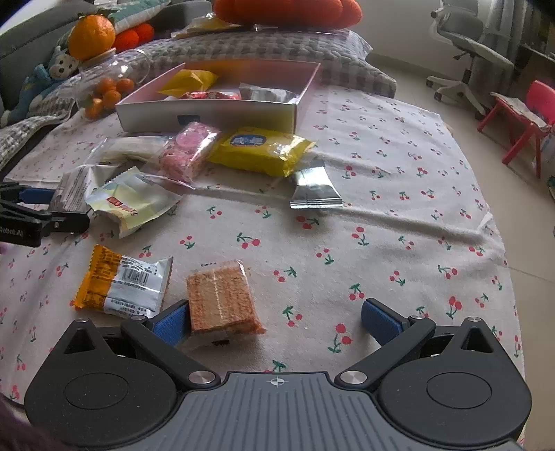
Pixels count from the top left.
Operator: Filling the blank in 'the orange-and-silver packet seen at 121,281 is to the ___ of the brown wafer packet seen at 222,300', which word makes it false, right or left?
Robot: Right.
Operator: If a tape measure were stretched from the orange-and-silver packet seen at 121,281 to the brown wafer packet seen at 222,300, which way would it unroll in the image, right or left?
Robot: Right.
